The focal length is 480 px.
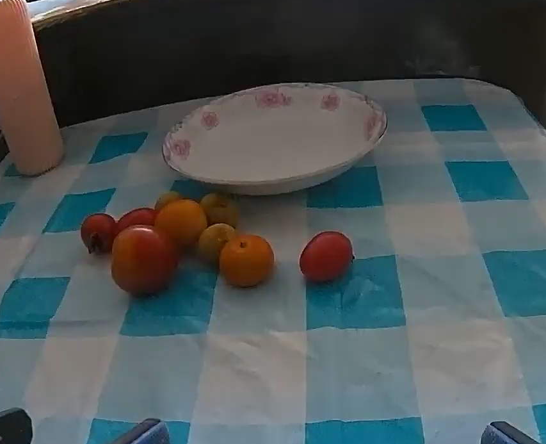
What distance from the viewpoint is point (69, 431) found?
0.709ft

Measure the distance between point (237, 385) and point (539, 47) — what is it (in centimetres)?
47.8

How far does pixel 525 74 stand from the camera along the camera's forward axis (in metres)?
0.47

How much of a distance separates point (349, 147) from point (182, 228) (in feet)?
0.52

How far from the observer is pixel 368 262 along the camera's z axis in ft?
0.95

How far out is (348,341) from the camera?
242mm

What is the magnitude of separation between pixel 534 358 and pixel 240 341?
15.8 cm

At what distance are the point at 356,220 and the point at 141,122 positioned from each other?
11.88 inches

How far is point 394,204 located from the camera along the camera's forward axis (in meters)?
0.33

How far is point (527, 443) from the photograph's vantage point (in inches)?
3.64

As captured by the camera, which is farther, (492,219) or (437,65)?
(437,65)

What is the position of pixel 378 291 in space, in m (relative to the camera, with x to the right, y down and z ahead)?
(0.061, 0.040, 0.268)

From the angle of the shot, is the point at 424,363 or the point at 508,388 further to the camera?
the point at 424,363

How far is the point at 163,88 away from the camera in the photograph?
52.3cm

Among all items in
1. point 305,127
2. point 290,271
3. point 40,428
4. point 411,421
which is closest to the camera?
point 411,421

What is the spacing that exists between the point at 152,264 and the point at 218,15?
12.03 inches

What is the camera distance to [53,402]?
0.23m

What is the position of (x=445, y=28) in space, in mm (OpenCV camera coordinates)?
(173, -213, 456)

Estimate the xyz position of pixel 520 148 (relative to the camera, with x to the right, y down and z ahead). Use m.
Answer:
(0.214, -0.073, 0.379)

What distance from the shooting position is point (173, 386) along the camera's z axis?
0.23 metres

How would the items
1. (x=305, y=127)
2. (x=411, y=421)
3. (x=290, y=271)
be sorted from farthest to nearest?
(x=305, y=127)
(x=290, y=271)
(x=411, y=421)

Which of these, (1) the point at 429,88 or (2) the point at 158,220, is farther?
(1) the point at 429,88

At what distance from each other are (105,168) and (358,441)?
0.35 m
